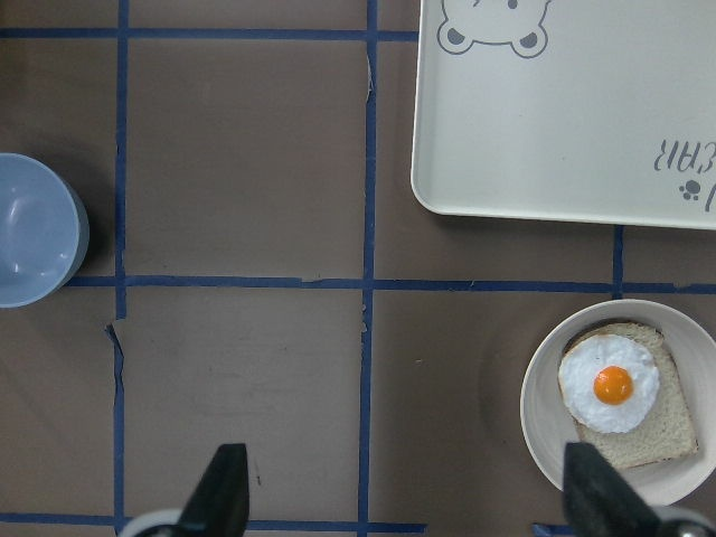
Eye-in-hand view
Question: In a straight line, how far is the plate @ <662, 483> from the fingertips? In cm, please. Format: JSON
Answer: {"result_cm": 44.8}

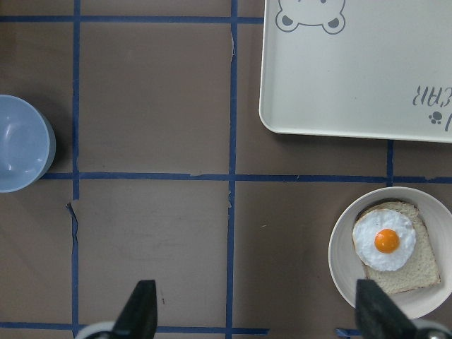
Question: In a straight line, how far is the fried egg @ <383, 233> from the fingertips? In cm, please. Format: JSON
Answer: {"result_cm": 37.9}

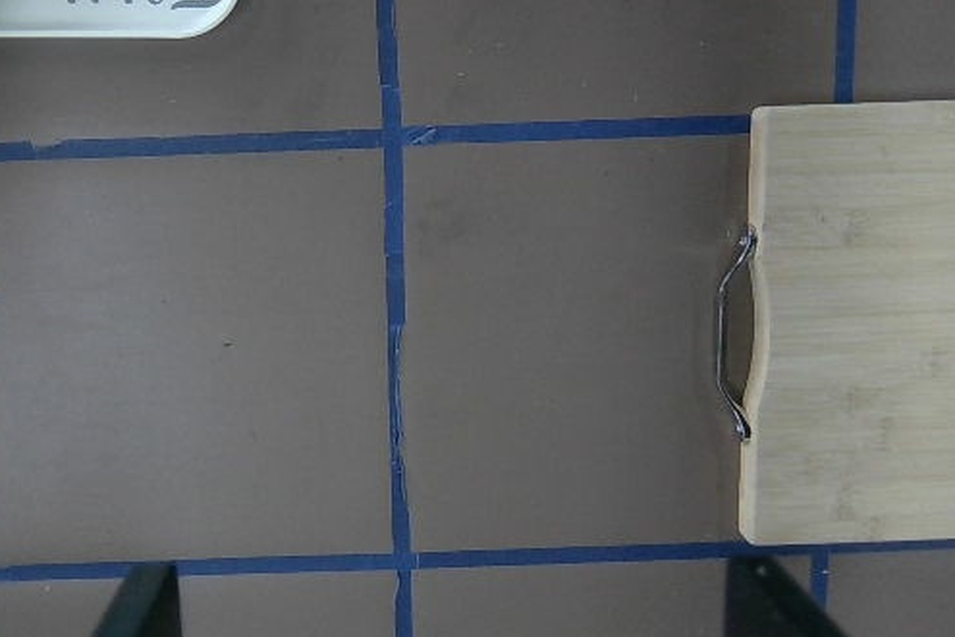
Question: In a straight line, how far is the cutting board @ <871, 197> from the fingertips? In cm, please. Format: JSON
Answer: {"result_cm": 39.5}

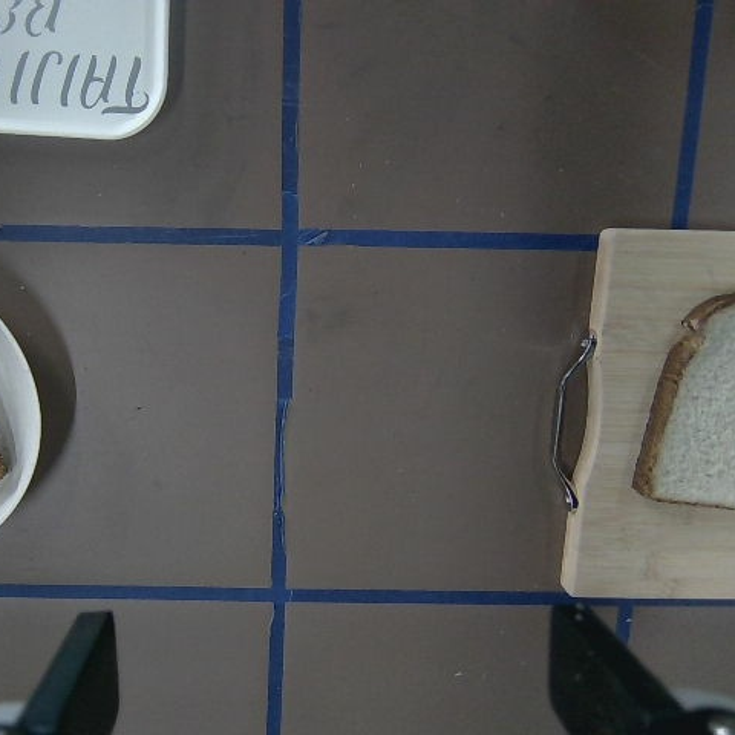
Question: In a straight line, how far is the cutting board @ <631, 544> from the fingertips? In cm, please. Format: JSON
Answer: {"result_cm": 37.5}

